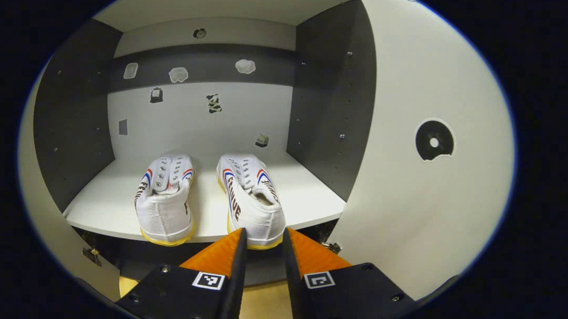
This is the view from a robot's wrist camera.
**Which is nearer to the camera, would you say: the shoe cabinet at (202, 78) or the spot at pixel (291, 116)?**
the shoe cabinet at (202, 78)

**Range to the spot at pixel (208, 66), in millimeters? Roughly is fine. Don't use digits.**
three hundred six millimetres

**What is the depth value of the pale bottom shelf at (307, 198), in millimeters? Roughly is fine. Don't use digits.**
two hundred sixty-three millimetres

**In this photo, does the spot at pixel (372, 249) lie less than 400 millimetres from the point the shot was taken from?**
yep

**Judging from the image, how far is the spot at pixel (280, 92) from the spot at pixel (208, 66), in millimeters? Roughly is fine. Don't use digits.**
one hundred ninety-nine millimetres

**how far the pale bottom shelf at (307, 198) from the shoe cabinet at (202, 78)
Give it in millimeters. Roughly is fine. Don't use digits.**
three hundred seventy millimetres

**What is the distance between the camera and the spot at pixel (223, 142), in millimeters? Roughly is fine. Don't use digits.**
four hundred eleven millimetres

